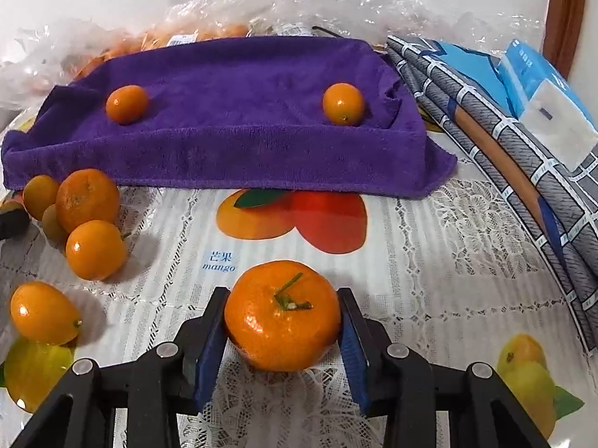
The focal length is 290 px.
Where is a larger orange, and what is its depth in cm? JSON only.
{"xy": [281, 308], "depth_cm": 9.3}
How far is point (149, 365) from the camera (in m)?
0.066
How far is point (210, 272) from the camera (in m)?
0.139
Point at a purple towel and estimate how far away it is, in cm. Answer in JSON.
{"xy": [234, 115], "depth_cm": 22.1}
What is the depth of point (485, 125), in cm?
16.1
